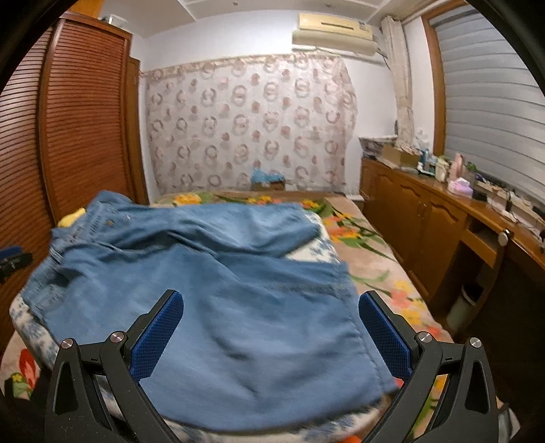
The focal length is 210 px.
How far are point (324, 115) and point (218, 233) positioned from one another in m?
1.914

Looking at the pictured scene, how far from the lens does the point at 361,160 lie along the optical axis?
1944 millimetres

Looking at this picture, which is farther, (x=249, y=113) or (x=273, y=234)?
(x=249, y=113)

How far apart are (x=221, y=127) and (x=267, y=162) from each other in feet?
1.929

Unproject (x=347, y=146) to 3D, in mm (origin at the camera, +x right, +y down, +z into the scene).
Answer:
(770, -876, 1915)

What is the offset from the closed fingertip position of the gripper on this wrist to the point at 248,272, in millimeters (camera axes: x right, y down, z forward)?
(-29, 13, 144)

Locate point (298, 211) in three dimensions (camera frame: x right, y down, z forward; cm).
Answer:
(6.2, -5.0, 48.1)

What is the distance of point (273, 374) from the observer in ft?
0.530

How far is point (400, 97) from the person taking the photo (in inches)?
53.83

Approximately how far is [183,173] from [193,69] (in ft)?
3.762

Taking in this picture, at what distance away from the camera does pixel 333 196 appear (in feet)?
4.865

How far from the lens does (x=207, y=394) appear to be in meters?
0.142

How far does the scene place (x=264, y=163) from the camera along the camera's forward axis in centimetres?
202.5

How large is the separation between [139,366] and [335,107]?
86.40 inches

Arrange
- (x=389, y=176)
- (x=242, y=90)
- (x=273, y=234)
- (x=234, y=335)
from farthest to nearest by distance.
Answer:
(x=242, y=90)
(x=389, y=176)
(x=273, y=234)
(x=234, y=335)

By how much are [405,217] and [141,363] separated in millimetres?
1570

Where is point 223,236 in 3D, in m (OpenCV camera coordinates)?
(-0.076, 0.004, 0.339)

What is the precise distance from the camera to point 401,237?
4.359ft

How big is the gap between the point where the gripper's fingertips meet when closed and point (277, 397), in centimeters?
10.6

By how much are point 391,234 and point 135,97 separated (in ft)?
9.193

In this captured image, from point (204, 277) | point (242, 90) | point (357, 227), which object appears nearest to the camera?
point (204, 277)

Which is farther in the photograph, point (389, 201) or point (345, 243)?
point (389, 201)

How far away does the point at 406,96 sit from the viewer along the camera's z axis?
52.11 inches

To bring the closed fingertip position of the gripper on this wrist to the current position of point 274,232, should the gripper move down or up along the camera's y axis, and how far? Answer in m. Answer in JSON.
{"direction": "up", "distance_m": 0.038}

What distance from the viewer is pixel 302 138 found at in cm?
189.8

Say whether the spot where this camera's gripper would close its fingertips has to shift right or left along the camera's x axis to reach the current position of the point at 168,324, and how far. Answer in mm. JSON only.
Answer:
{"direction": "left", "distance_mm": 54}

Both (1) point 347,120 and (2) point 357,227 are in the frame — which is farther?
(1) point 347,120
